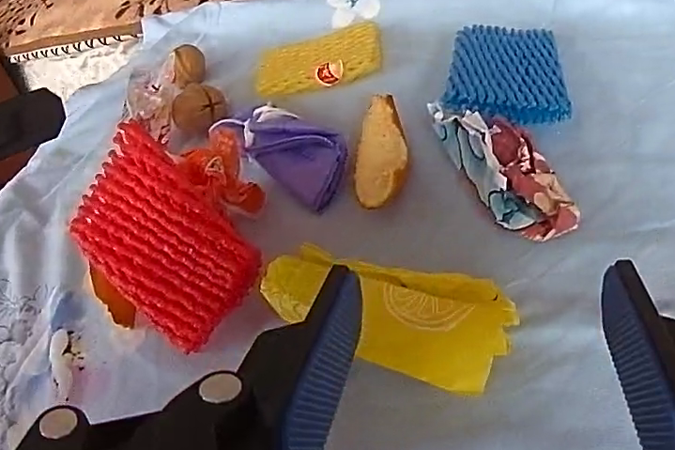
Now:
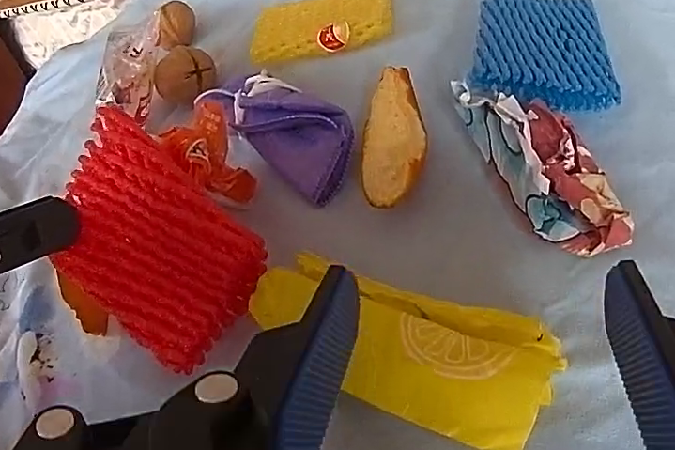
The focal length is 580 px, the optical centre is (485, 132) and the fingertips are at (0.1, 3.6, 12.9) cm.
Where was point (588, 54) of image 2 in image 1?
[545, 77]
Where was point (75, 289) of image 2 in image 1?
[107, 286]
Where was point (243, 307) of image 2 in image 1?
[255, 291]
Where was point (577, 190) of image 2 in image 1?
[531, 186]
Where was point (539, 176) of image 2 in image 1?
[499, 175]
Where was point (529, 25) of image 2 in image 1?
[495, 56]
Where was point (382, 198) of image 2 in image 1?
[371, 201]
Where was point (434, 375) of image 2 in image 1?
[407, 329]
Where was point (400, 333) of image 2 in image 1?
[383, 298]
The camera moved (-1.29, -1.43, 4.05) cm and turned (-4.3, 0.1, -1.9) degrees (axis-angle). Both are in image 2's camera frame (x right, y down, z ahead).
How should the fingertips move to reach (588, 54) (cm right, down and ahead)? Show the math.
In image 1: (545, 77)
Lens distortion: small
Without the rotation = (545, 77) rotated by (4.3, -0.1, 1.9) degrees = (547, 35)
Shift in x = 547 − 588 = -41 px
Pixels from centre = 547 − 485 = 62 px
Depth = (focal length × move right − pixels from centre × move ahead) ÷ shift = (580 × (-1.29) − 62 × 4.05) ÷ (-41) = (-748.2 − 251.1) ÷ (-41) = -999.3 ÷ (-41) = 24.4 cm
Right of the camera = (x − centre x) × depth ÷ focal length = (588 − 485) × 24.4 ÷ 580 = 4.3 cm
Down from the camera = (y − centre y) × depth ÷ focal length = (54 − 132) × 24.4 ÷ 580 = -3.3 cm
From the fingertips = (right, down, depth) − fingertips = (4.3, -3.3, 24.4) − (0.1, 3.6, 12.9) = (4.2, -6.9, 11.5) cm
Between the fingers? no
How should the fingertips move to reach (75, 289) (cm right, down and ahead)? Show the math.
In image 1: (107, 286)
Lens distortion: too large to triangulate
Estimated depth ≈ 18.4 cm
Right of the camera ≈ -16.5 cm
Down from the camera ≈ 6.3 cm
From the fingertips = (right, down, depth) − fingertips = (-16.5, 6.3, 18.4) − (0.1, 3.6, 12.9) = (-16.6, 2.7, 5.5) cm
Between the fingers? no
